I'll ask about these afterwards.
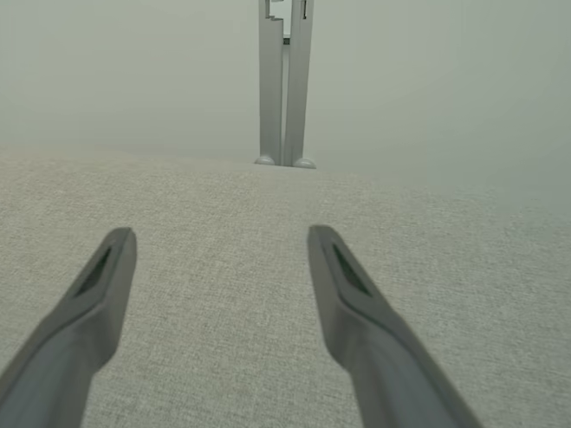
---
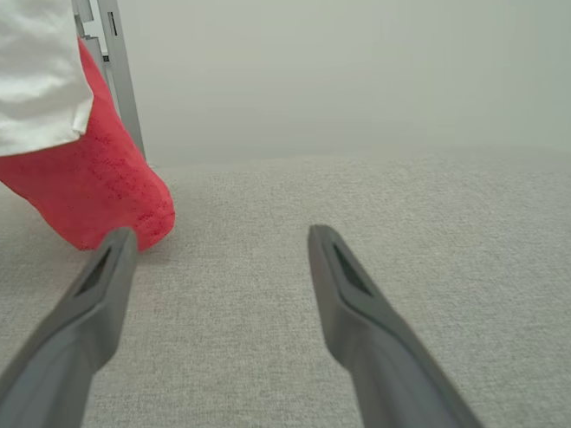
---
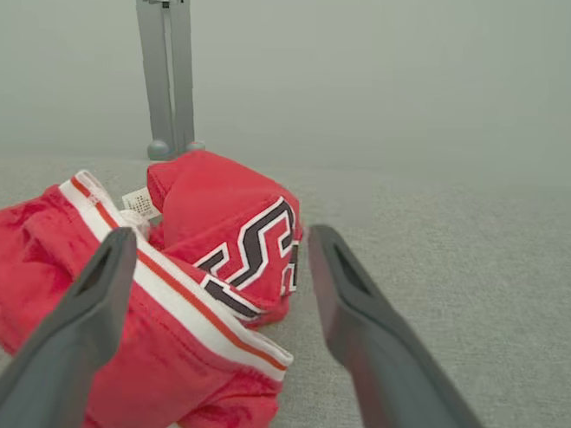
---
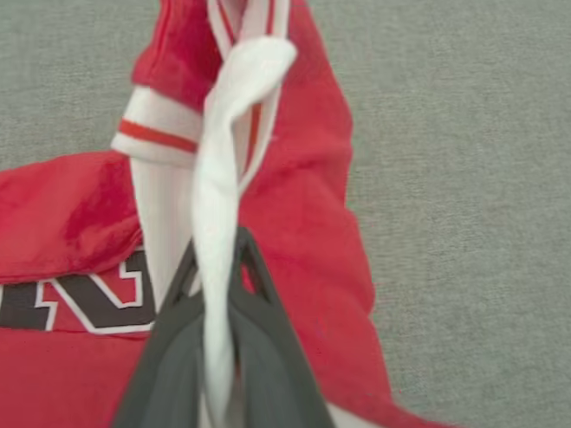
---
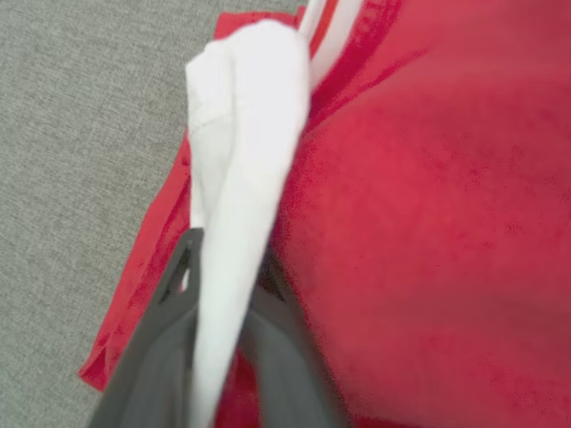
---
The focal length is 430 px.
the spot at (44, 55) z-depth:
15.7 cm
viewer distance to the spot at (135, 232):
14.1 cm
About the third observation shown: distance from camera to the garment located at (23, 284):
15.6 cm
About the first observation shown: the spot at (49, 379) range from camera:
6.3 cm
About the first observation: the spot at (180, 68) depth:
70.6 cm
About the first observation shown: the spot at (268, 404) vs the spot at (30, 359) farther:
the spot at (268, 404)
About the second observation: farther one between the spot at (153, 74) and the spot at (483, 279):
the spot at (153, 74)
